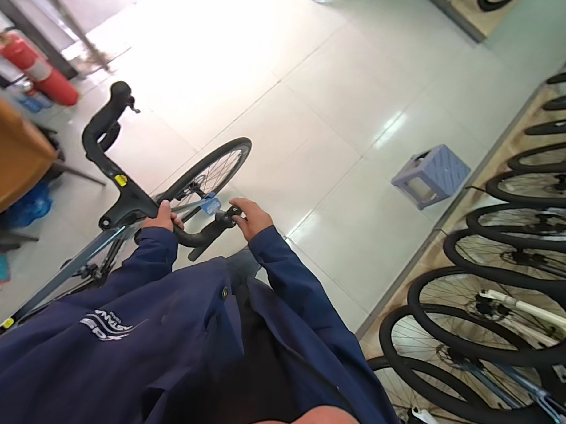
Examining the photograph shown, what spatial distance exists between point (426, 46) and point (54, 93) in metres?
2.397

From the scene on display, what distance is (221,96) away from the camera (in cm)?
162.5

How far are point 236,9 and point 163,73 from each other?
0.707 m

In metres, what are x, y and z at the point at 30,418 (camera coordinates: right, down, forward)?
(-0.177, 0.145, 0.172)

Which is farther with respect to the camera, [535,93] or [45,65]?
[535,93]

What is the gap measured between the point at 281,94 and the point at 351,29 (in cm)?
73.9

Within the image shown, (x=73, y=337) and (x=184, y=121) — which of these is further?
(x=184, y=121)

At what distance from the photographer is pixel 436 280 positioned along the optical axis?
141.2 centimetres

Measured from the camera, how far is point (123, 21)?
59.40 inches

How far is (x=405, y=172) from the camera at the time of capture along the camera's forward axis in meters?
1.577

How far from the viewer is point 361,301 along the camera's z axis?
1.520m

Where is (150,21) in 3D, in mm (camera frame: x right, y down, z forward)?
(-835, -1202, 1546)

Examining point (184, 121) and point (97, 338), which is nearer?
point (97, 338)

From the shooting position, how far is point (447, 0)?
181.3cm

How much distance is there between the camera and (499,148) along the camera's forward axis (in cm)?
167.3

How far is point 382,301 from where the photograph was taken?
1467 mm

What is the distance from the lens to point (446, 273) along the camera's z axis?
54.54 inches

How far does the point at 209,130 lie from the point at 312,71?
835mm

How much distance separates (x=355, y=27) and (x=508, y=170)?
1439 mm

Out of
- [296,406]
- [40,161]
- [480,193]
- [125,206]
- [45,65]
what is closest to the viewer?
[296,406]

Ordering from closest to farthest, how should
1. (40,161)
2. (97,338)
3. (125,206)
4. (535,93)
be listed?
(97,338) → (125,206) → (40,161) → (535,93)

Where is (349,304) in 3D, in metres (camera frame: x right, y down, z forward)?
(0.380, 0.526, 1.394)

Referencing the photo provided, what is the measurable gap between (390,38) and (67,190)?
235.1 centimetres
